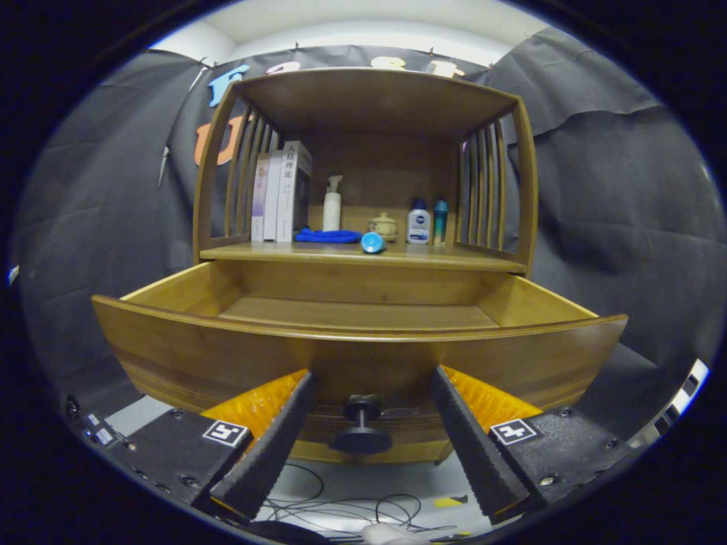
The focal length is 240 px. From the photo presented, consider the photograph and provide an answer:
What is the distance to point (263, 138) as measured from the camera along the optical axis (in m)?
0.489

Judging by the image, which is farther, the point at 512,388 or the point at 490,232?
the point at 490,232

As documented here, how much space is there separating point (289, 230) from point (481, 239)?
435 mm

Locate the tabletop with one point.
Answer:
(443, 257)

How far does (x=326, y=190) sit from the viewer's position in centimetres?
64.6

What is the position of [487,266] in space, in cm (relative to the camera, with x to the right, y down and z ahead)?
(18.7, -1.0, 33.5)

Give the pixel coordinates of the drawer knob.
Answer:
(360, 428)

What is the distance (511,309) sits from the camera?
32.9 cm

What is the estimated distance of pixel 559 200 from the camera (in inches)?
25.33

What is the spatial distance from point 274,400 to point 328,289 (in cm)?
34.2

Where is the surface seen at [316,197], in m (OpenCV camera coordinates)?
(-0.135, -0.241, 0.651)

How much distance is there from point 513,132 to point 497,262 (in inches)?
38.36

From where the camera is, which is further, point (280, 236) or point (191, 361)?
point (280, 236)

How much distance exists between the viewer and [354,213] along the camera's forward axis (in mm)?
661

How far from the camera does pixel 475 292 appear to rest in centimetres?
44.1

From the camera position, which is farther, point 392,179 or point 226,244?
point 392,179

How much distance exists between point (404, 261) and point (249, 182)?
421 mm

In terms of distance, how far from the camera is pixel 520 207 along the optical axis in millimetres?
344

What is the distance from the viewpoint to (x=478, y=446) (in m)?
0.058
